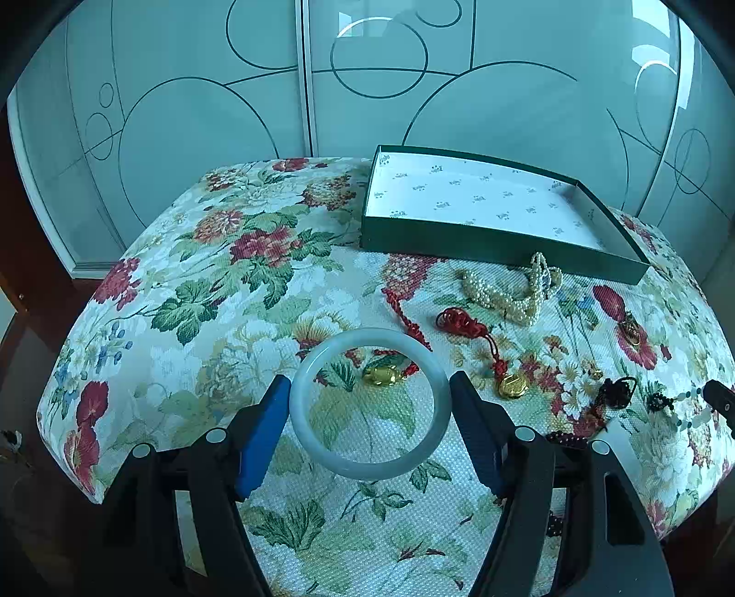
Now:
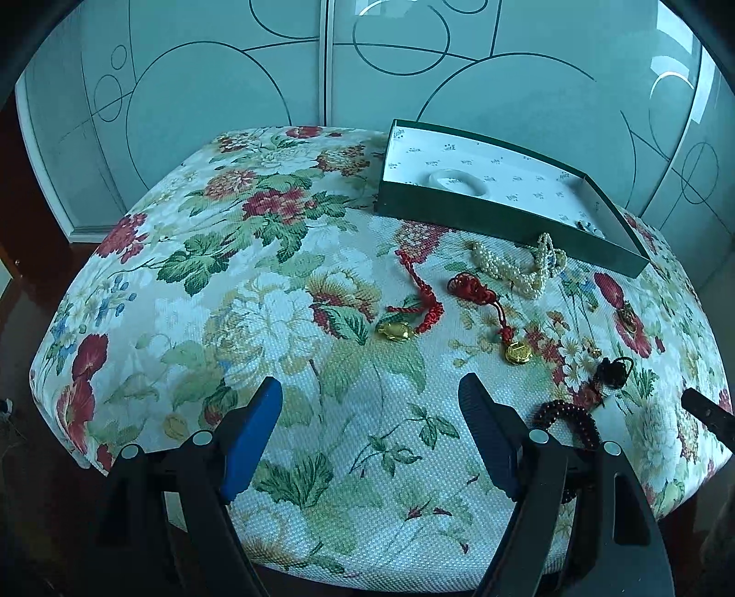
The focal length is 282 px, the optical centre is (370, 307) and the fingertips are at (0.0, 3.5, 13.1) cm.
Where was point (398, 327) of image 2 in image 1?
[384, 372]
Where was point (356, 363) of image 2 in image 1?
[344, 410]
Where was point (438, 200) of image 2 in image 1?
[424, 230]
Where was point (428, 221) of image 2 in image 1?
[416, 252]
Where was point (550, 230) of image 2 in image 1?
[542, 248]
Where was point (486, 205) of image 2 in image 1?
[474, 231]
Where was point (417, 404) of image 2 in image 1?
[406, 449]
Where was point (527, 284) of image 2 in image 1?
[520, 311]
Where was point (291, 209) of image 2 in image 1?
[277, 250]
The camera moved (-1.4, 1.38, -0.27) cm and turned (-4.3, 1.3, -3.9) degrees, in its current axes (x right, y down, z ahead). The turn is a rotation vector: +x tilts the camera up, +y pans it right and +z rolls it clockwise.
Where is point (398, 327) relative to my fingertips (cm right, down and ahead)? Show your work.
In image 1: (384, 372)
Lens distortion: small
Corrected for the turn = (384, 372) rotated by (4.3, -1.3, 3.9) degrees = (374, 351)
Parallax in x = 374 − 398 = -24 px
Pixels from centre = 374 − 370 = 4 px
Depth = (focal length × move right − pixels from centre × move ahead) ÷ parallax = (282 × (-1.4) − 4 × (-0.27)) ÷ (-24) = (-394.8 − (-1.08)) ÷ (-24) = -393.72 ÷ (-24) = 16.4 cm
Right of the camera = (x − centre x) × depth ÷ focal length = (398 − 370) × 16.4 ÷ 282 = 1.6 cm
Down from the camera = (y − centre y) × depth ÷ focal length = (327 − 307) × 16.4 ÷ 282 = 1.2 cm
From the fingertips = (right, down, depth) − fingertips = (1.6, 1.2, 16.4) − (0.0, 3.5, 13.1) = (1.6, -2.3, 3.3) cm
Between the fingers? no
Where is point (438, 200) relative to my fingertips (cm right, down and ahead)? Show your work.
In image 1: (424, 230)
Lens distortion: too large to triangulate
Estimated depth ≈ 21.5 cm
Right of the camera ≈ 5.6 cm
Down from the camera ≈ -8.8 cm
From the fingertips = (right, down, depth) − fingertips = (5.6, -8.8, 21.5) − (0.0, 3.5, 13.1) = (5.6, -12.3, 8.4) cm
Between the fingers? no
